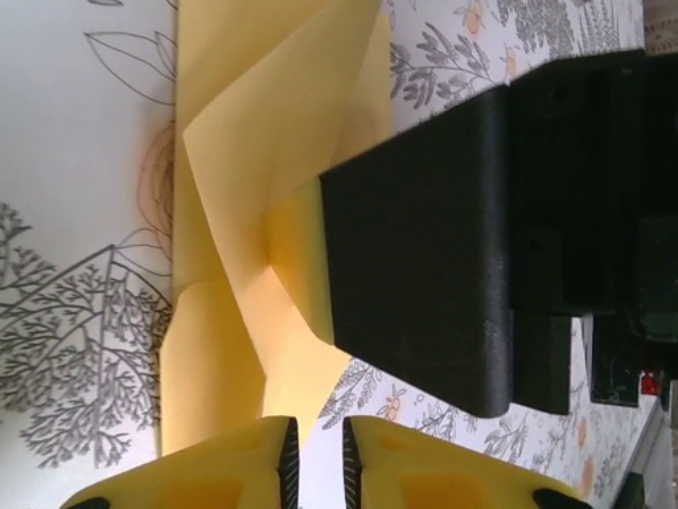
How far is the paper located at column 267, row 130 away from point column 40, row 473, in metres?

The estimated distance from point column 40, row 473 to the paper located at column 267, row 130 is 0.10 m.

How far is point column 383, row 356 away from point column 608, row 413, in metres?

The estimated distance from point column 608, row 413 to point column 383, row 356 is 0.41 m.

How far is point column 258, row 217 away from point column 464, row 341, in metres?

The estimated distance from point column 464, row 341 to point column 258, row 217 is 0.07 m.

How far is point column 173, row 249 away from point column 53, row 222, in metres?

The estimated distance from point column 53, row 222 to point column 173, row 249 is 0.03 m.

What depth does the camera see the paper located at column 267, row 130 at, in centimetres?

From the viewpoint of this photo, the paper located at column 267, row 130 is 14 cm away.

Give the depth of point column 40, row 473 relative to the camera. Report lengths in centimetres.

The camera is separated from point column 40, row 473 by 10 cm.

